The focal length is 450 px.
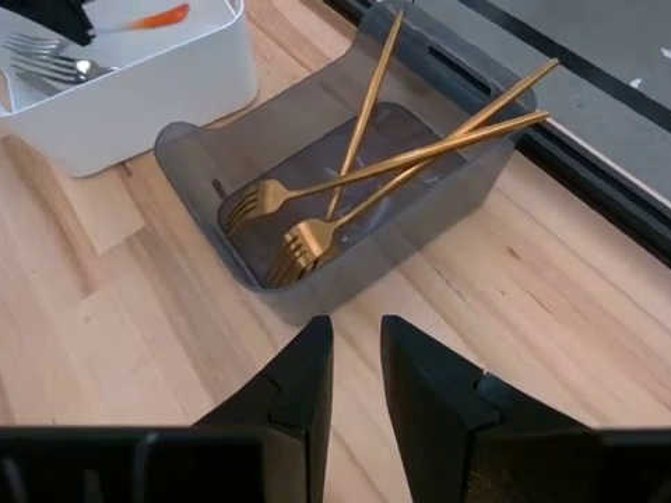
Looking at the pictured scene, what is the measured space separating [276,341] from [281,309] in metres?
0.04

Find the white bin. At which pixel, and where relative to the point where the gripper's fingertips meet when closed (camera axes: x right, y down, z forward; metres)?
[141,97], offset (-0.148, -0.132, 0.216)

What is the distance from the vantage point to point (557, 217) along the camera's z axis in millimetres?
309

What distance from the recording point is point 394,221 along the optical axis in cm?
23.7

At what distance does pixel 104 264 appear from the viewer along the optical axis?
32.7cm

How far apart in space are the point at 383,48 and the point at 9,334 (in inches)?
12.85

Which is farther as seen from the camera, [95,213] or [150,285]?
[95,213]

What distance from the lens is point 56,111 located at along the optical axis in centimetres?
30.1

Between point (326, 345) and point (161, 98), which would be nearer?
point (326, 345)

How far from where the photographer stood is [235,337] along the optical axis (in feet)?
0.96

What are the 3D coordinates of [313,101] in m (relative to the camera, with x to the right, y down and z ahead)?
(-0.016, -0.109, 0.330)

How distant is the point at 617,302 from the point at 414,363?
0.25m

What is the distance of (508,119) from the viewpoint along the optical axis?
26.2 cm

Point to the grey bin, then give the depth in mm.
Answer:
(436,196), 250 mm

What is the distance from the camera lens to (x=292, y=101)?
31.8 centimetres

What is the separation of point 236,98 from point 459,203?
0.20m

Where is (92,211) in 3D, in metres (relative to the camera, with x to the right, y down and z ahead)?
(-0.191, -0.031, 0.350)

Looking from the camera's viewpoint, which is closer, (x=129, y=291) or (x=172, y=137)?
(x=172, y=137)

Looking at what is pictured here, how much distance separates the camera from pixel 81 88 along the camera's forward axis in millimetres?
297
